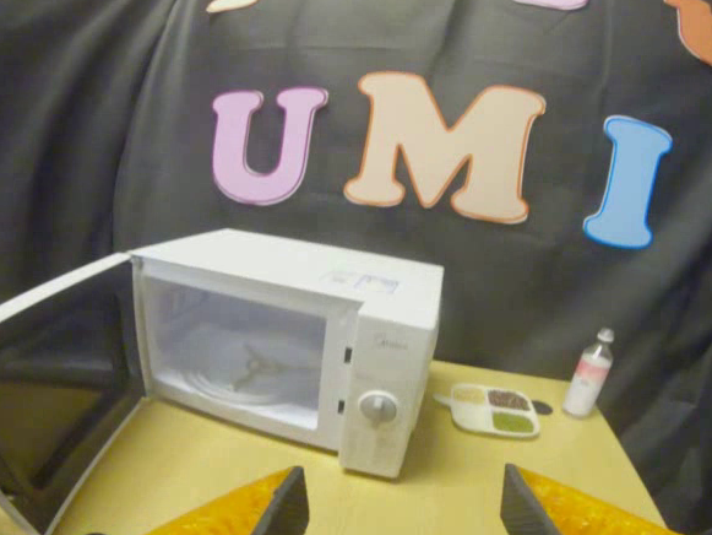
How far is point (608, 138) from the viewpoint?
61.8 centimetres

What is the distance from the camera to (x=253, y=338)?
2.272ft

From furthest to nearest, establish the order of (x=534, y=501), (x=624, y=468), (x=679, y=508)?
(x=679, y=508) → (x=624, y=468) → (x=534, y=501)

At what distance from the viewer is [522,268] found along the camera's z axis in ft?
2.37

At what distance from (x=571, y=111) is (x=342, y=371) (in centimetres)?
68.1

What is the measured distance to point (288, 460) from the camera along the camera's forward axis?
1.495 ft

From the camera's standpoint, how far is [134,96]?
824mm

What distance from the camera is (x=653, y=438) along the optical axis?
674 millimetres

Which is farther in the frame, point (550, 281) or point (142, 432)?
point (550, 281)

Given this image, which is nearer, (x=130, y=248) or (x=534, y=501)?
(x=534, y=501)

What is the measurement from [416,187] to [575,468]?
63.7cm

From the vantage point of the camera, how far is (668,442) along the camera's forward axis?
645mm

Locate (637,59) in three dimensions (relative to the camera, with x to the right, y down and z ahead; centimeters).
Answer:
(55.8, -52.8, 55.2)

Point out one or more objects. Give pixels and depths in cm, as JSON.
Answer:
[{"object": "white microwave oven", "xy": [289, 350], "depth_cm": 66.4}]

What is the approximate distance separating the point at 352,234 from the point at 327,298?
39.0 centimetres

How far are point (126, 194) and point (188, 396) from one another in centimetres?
66.1

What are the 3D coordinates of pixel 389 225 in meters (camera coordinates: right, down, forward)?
(0.065, -0.096, 0.778)

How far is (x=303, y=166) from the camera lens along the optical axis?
0.80 meters
